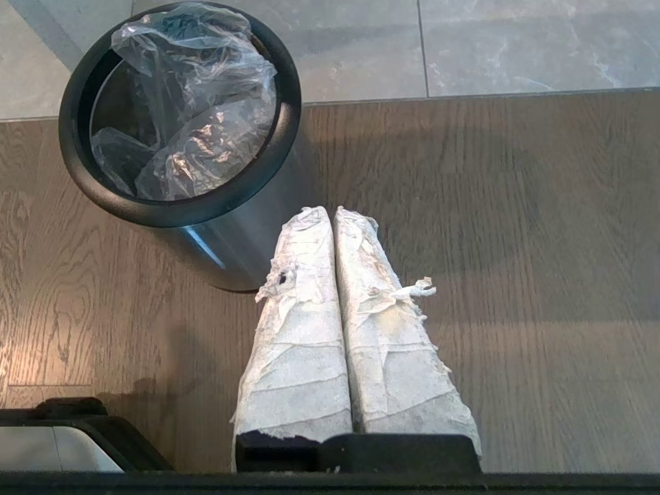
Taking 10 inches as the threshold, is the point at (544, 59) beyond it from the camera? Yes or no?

yes

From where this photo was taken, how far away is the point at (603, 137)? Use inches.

28.6 inches

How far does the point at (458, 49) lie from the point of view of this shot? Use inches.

29.8 inches

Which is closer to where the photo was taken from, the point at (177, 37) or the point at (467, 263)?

the point at (177, 37)

